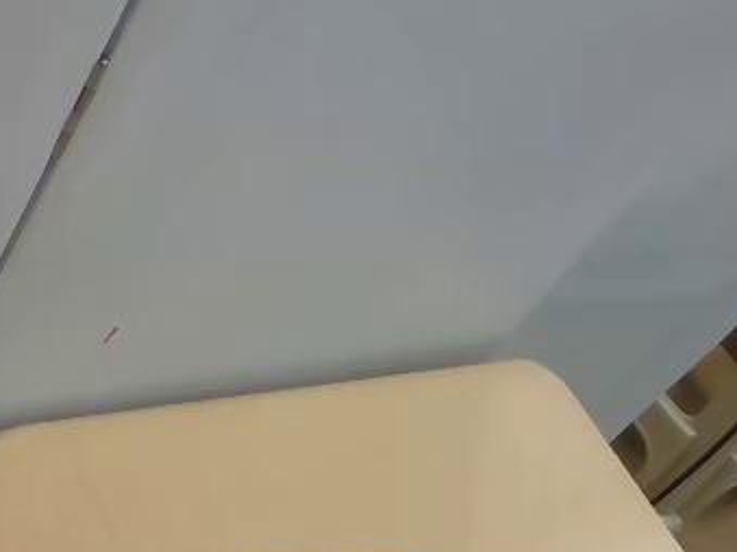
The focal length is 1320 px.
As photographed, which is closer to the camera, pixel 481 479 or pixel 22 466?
pixel 22 466

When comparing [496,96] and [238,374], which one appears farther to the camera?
[238,374]

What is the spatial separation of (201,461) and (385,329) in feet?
0.500

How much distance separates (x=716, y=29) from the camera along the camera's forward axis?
685 millimetres

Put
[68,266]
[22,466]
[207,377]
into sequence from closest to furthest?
[68,266], [22,466], [207,377]

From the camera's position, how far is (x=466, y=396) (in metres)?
0.791

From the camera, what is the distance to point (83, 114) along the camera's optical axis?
470 millimetres

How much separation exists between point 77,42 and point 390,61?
149 mm

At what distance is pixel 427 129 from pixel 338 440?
0.614 feet

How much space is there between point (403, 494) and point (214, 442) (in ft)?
0.366

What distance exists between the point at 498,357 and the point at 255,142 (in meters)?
0.392

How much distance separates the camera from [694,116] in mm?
752

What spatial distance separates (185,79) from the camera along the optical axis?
0.485 meters

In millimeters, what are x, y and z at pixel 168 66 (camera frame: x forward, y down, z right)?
(475, -74, -71)

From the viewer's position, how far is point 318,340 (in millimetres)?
709

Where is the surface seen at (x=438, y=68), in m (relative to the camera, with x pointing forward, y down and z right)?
(0.571, -0.088, 0.029)

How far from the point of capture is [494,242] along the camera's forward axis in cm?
73.5

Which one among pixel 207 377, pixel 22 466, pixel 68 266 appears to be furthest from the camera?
pixel 207 377

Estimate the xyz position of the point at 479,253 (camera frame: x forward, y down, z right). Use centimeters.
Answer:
(73.5, -1.2, 6.1)

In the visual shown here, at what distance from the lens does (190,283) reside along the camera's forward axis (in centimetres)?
59.3

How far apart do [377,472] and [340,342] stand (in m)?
0.075

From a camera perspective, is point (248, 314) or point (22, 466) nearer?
point (22, 466)

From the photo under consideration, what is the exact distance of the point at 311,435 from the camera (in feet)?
2.275
